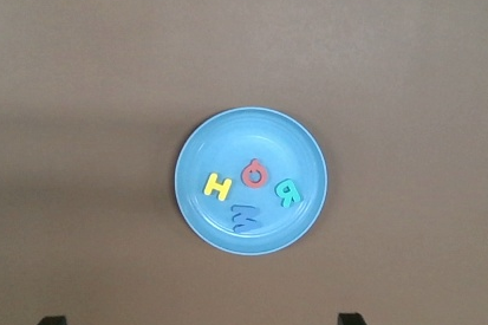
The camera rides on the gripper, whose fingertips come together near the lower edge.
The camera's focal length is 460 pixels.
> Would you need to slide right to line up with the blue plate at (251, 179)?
yes
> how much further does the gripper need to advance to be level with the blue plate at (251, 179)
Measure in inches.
Approx. 17.5 inches.
